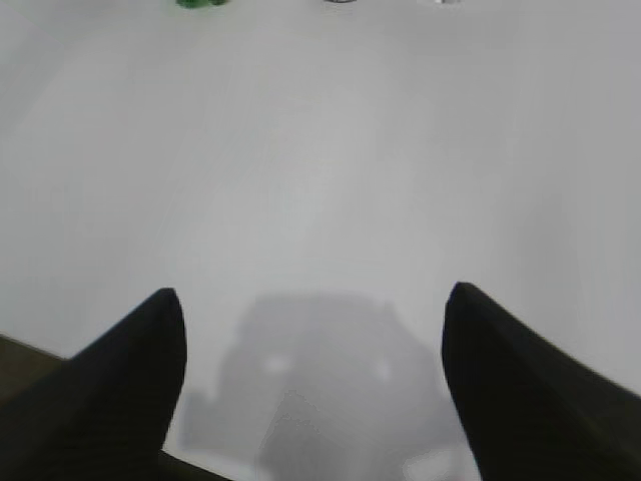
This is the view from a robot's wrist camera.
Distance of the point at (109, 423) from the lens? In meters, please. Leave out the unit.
0.081
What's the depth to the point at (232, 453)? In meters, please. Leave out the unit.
0.202
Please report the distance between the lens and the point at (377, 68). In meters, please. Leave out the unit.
0.312
